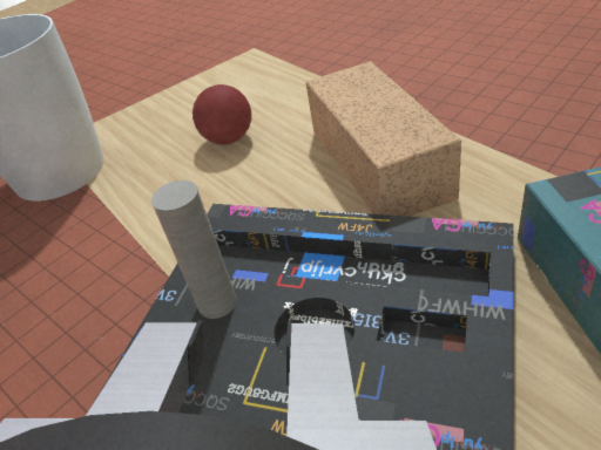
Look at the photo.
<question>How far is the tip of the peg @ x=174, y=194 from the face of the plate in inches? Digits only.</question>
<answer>2.7</answer>
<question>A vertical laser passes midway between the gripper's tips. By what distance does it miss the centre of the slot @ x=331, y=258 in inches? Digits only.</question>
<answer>4.3</answer>
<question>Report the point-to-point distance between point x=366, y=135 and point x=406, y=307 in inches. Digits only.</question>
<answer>4.2</answer>
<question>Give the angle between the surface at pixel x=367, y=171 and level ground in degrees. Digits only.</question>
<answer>90</answer>
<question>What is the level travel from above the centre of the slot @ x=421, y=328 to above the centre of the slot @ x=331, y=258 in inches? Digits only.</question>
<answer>2.4</answer>
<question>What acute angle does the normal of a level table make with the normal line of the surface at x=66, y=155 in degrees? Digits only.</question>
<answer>83</answer>
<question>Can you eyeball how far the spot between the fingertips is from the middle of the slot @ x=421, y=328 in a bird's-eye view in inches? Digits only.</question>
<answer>3.2</answer>
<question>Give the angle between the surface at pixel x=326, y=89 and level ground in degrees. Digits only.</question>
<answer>0</answer>
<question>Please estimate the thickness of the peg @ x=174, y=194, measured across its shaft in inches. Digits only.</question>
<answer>0.8</answer>
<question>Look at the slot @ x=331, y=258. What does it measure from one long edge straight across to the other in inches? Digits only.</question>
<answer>1.1</answer>
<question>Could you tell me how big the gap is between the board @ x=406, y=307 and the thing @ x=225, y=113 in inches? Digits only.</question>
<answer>2.9</answer>
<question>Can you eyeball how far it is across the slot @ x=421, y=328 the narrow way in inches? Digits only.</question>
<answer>0.8</answer>
